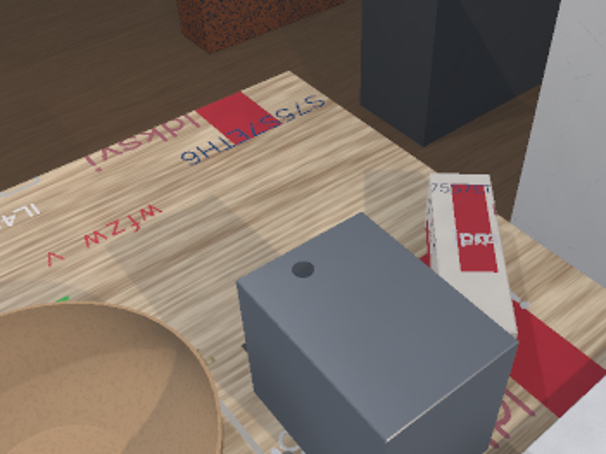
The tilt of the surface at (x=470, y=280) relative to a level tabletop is 0°.
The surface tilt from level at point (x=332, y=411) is 90°.
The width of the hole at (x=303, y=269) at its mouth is 1 centimeter.
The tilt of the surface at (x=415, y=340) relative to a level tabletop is 0°.
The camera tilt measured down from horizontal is 44°.
